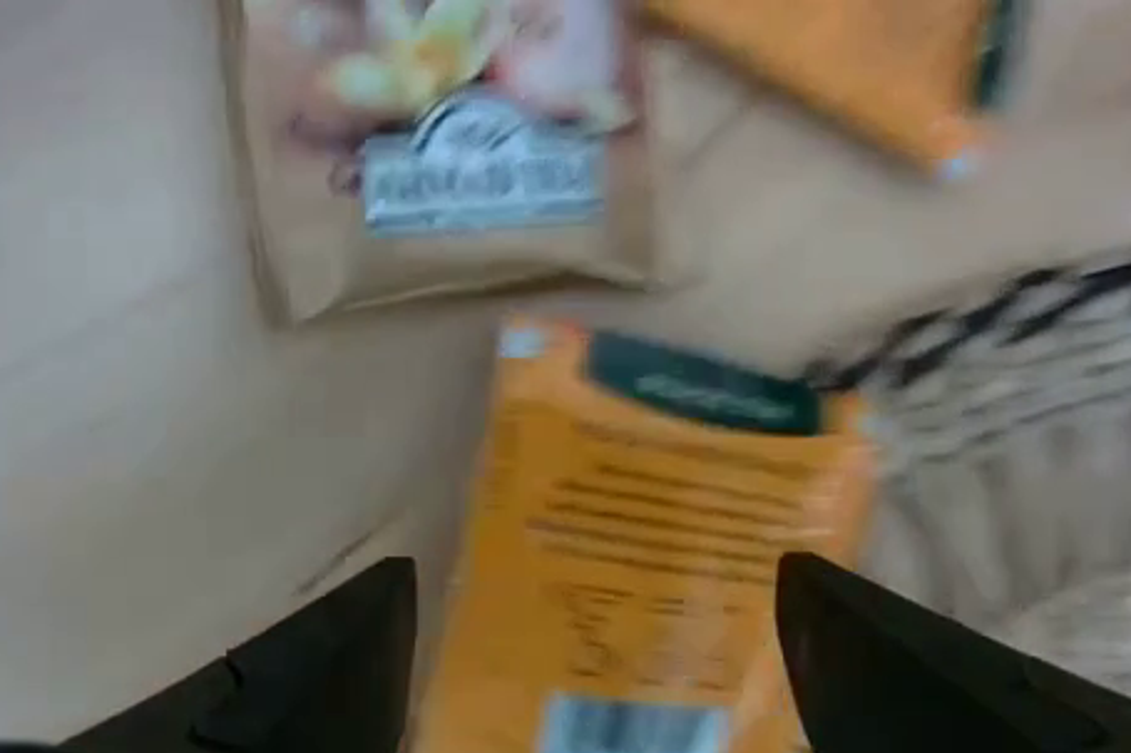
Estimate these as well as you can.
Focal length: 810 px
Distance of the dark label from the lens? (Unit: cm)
11.0 cm
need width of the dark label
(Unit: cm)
1.9 cm
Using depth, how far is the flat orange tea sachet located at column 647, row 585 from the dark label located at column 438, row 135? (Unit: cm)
7.0 cm
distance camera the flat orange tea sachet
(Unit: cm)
11.9 cm
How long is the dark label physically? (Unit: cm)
3.4 cm
